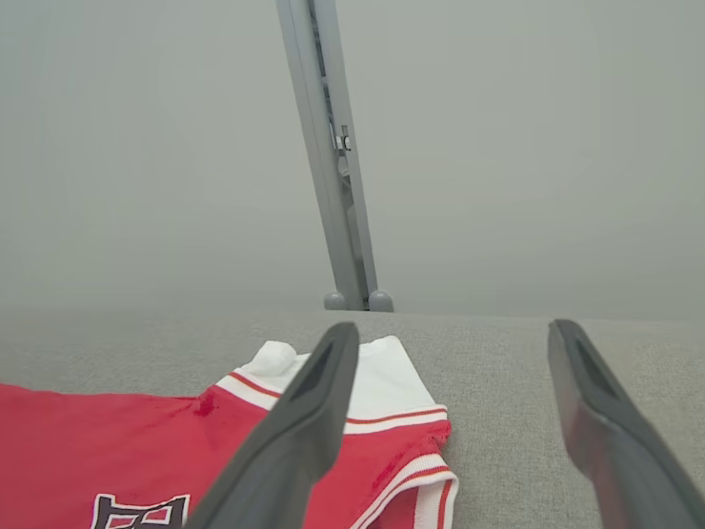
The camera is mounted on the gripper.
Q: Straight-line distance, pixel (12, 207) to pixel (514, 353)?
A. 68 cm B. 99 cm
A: B. 99 cm
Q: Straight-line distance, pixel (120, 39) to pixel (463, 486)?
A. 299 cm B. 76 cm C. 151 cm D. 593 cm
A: B. 76 cm
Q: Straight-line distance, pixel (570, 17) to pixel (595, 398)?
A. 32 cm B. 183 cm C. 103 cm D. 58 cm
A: D. 58 cm
